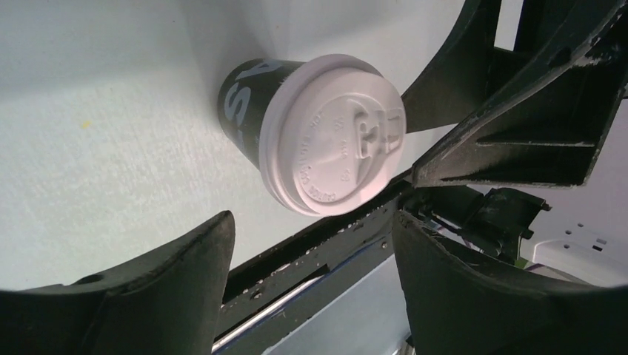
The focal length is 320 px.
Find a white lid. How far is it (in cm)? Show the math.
Location: (338, 144)
Edges: (285, 205), (390, 83)
Size in pixels = √((390 - 285)² + (205 - 83)²) = 161 px
Physical size ≈ 8.5 cm
Distance from the camera = focal length × physical size / size in pixels = 320 × 8.5 / 161 = 16.9 cm
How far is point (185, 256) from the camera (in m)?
0.092
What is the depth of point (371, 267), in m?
0.481
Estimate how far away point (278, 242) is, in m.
0.326
